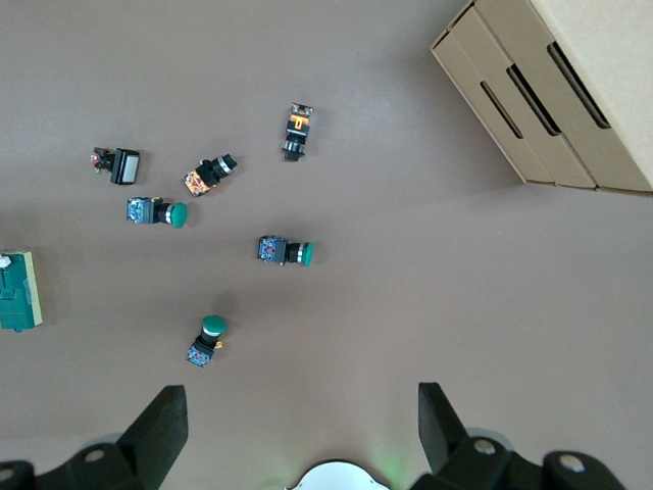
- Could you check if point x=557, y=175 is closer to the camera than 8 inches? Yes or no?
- no
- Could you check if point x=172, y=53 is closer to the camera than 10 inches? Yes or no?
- no
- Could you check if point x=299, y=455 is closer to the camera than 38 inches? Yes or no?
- yes
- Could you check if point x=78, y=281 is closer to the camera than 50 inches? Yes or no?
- yes
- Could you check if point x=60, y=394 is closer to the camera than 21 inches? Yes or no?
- no
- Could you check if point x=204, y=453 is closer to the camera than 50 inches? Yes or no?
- yes
